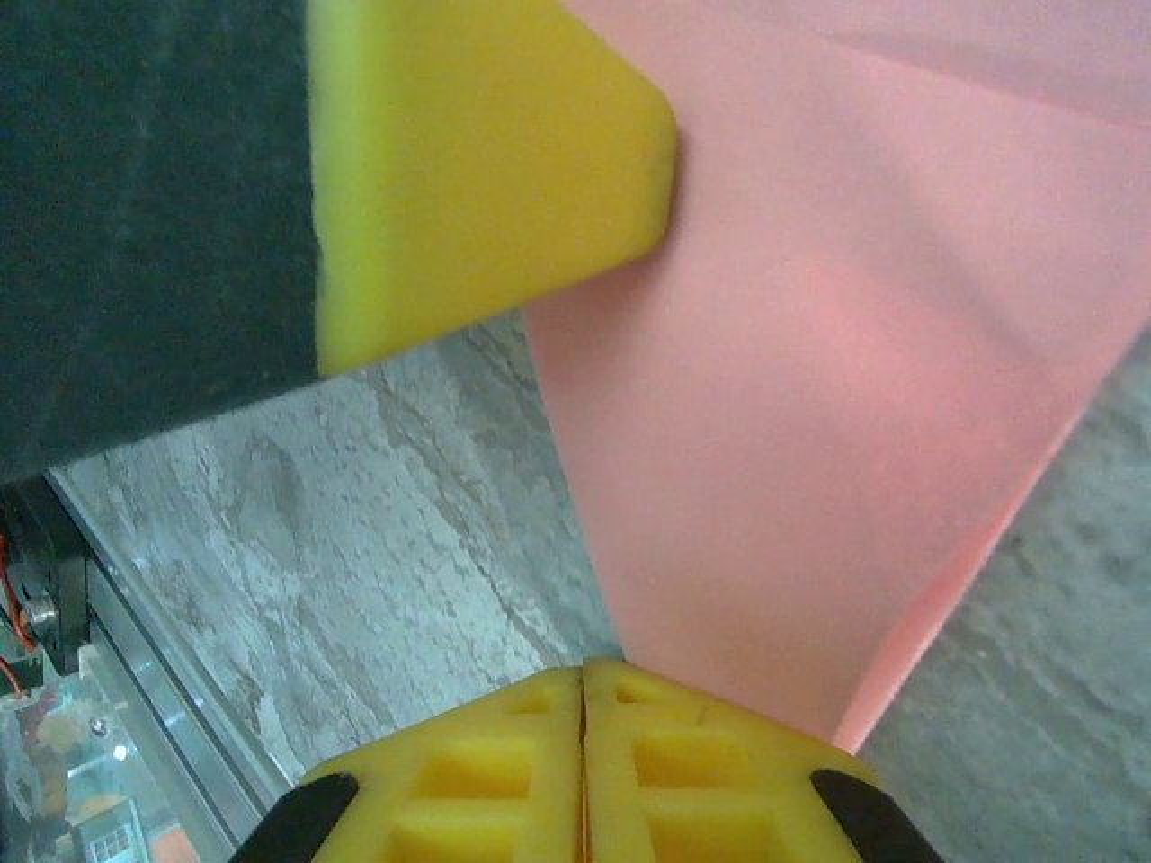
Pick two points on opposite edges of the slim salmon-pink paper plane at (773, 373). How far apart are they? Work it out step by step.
Real size ≈ 5.9 cm
Opposite edges: (538, 373), (1105, 373)
Size in pixels = 1105 - 538 = 567 px
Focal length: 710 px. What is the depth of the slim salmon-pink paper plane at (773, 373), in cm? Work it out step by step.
Distance = focal length * real size / size in pixels = 710 * 5.9 / 567 = 7.4 cm
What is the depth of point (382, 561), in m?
0.126
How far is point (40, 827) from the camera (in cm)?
27.6
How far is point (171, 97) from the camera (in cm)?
4.6
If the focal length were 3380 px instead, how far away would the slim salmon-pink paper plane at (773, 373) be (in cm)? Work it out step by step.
Distance = focal length * real size / size in pixels = 3380 * 5.9 / 567 = 35.2 cm
